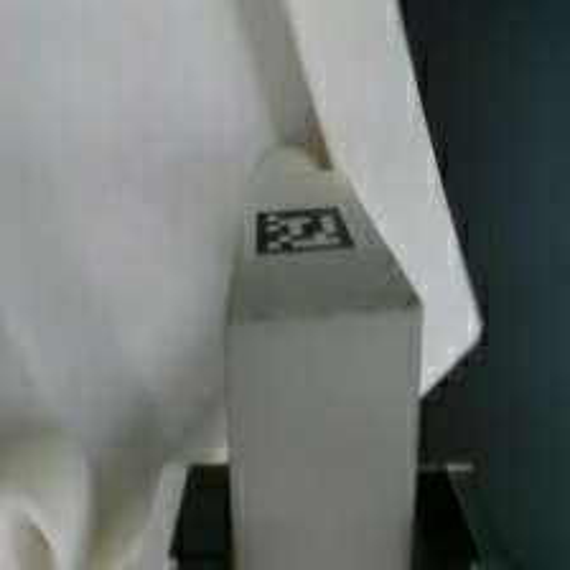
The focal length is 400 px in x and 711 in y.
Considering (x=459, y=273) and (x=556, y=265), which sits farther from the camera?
(x=556, y=265)

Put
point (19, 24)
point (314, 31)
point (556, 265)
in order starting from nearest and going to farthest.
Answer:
1. point (314, 31)
2. point (19, 24)
3. point (556, 265)

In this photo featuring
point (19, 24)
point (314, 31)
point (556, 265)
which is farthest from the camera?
point (556, 265)

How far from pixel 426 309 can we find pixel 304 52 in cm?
6.0

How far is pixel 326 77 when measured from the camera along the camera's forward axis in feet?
0.380

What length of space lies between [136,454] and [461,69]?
150mm

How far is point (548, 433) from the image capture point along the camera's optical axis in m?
0.174

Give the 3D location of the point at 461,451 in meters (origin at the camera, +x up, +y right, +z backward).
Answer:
(-0.041, 0.074, -0.173)

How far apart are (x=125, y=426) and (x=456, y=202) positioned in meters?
0.139

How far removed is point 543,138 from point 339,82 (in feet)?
0.288

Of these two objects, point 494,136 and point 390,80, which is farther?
point 494,136

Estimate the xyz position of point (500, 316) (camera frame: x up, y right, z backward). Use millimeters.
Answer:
(-8, 85, -163)

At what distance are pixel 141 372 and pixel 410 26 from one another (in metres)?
0.124

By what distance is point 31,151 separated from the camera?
14.1cm

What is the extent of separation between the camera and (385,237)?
0.410 feet

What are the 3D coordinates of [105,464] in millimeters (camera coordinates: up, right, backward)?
(-42, -75, -164)

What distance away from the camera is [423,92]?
0.146 metres

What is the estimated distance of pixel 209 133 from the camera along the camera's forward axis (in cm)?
14.3

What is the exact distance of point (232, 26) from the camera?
0.449 feet

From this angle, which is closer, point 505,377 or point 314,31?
point 314,31

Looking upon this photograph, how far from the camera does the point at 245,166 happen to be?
0.477 ft

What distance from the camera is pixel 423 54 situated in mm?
143

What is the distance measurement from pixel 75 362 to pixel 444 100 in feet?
0.491
